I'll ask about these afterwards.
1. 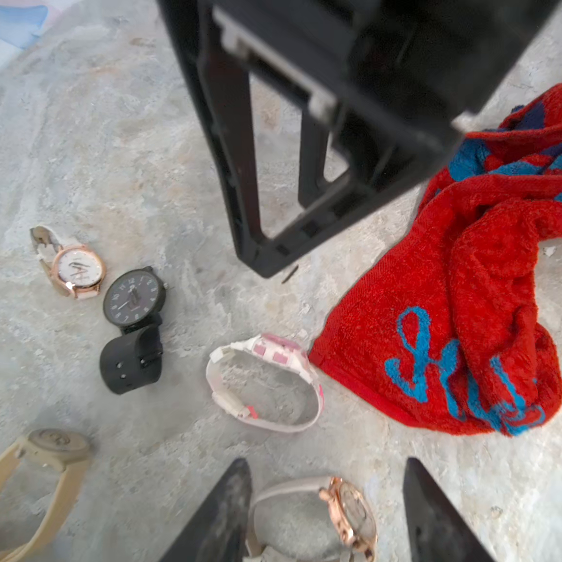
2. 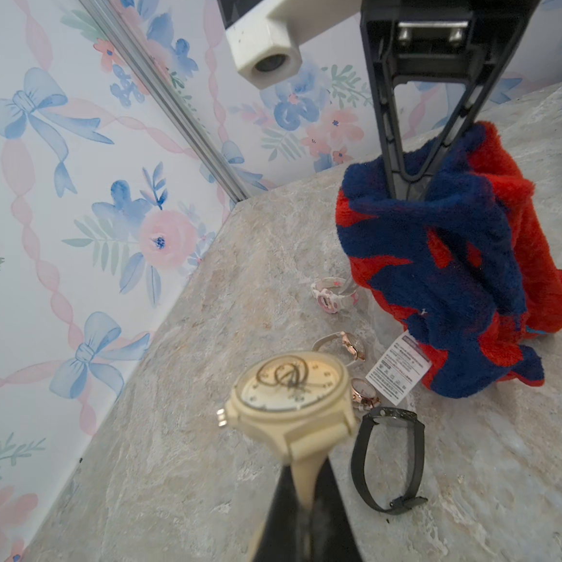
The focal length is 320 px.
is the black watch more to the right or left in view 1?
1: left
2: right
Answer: 1
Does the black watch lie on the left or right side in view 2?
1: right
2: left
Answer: 1
